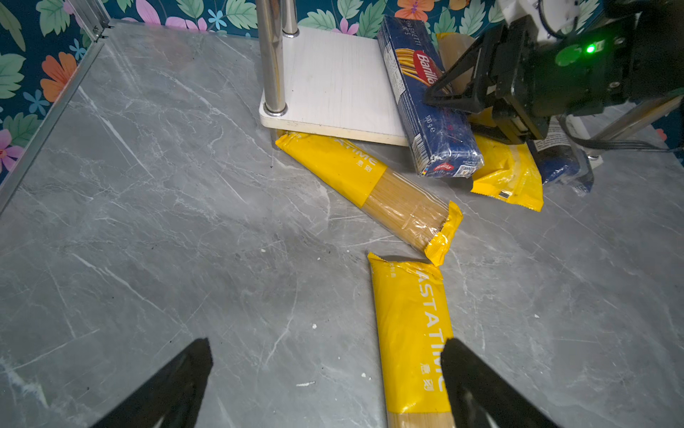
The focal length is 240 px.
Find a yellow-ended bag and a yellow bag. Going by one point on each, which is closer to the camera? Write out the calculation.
Yellow-ended bag: pixel (407, 210), depth ≈ 31.2 cm
Yellow bag: pixel (412, 312), depth ≈ 26.4 cm
Comparison: 26.4 < 31.2
Closer: yellow bag
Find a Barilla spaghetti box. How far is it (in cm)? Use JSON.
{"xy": [447, 155], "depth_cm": 26.5}
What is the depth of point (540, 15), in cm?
20.9
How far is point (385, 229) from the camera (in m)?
0.332
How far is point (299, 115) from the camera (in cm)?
30.9
